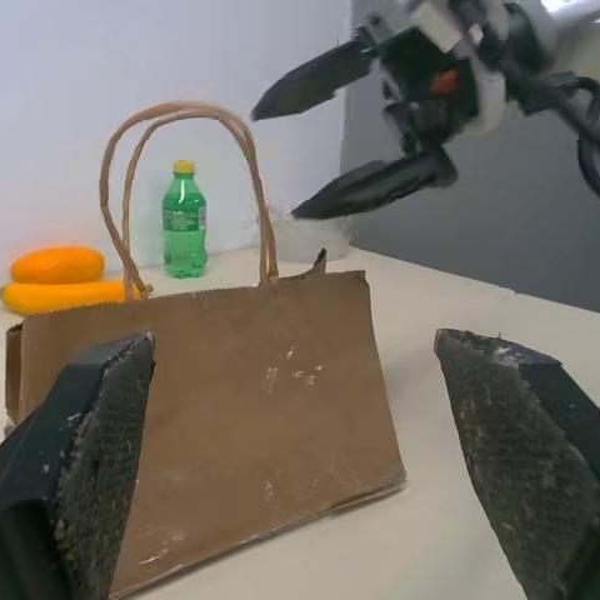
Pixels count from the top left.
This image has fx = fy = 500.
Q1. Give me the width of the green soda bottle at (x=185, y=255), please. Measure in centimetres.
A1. 5.7 centimetres.

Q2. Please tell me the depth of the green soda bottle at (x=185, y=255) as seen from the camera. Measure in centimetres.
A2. 70.2 centimetres.

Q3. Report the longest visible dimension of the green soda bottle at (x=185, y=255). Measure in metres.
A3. 0.160 metres.

